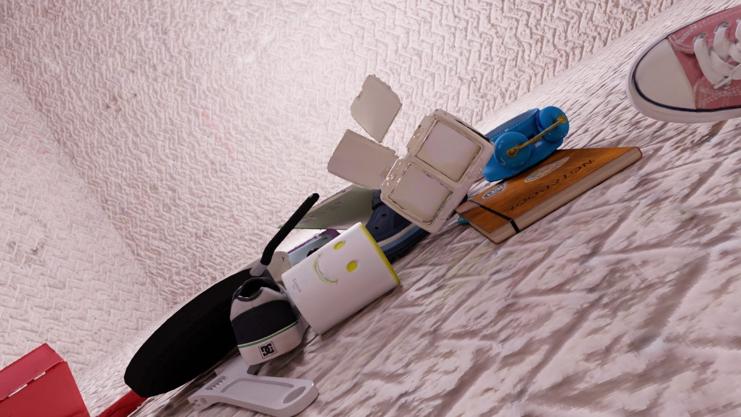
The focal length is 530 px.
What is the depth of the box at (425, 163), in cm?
67.1
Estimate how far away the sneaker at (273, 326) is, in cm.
63.3
